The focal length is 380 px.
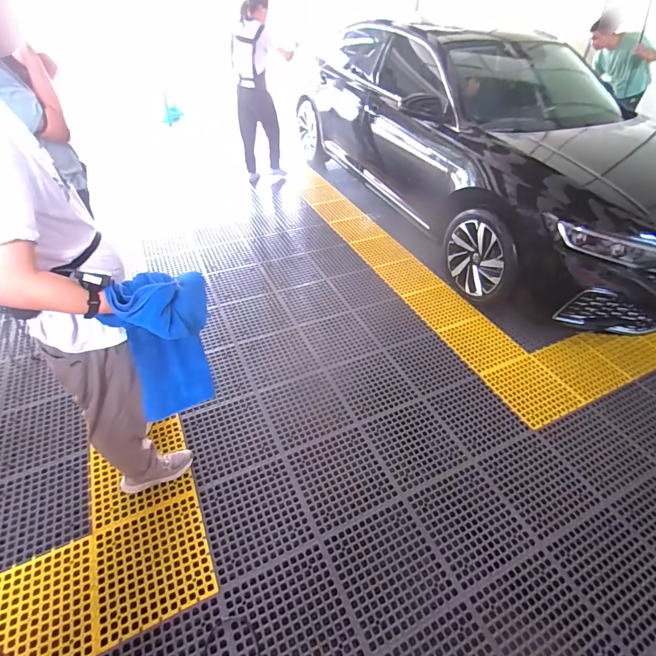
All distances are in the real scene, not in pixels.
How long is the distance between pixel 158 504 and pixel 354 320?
1.58 metres

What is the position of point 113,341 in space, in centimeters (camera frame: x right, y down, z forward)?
(-60.8, 3.8, 106.8)

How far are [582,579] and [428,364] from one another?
120.6 cm

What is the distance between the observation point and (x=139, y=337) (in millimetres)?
1094

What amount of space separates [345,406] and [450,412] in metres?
0.59

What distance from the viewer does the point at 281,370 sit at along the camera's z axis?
2.19m

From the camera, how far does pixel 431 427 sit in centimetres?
198.3

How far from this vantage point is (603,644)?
1343mm

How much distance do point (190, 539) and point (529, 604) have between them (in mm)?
1328

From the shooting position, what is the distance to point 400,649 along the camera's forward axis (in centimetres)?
128.4

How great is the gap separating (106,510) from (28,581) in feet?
1.02

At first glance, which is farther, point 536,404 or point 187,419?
point 536,404

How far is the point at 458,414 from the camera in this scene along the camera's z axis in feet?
6.79

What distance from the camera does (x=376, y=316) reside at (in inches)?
104.98

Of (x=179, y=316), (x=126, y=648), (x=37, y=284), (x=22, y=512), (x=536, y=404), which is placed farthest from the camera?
(x=536, y=404)

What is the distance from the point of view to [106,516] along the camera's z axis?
155.5 centimetres

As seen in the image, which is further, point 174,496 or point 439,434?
point 439,434

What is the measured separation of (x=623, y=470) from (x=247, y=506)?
1910 millimetres

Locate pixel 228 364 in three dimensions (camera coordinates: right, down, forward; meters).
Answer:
(-0.578, 0.214, 2.201)

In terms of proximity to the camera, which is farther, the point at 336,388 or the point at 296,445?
the point at 336,388

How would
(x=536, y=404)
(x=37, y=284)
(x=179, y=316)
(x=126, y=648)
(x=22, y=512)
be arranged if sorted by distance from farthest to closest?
(x=536, y=404) > (x=22, y=512) > (x=126, y=648) > (x=179, y=316) > (x=37, y=284)

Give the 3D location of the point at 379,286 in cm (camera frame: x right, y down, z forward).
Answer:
(39.9, -31.9, 290.7)

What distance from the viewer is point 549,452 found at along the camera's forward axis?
1.99 metres
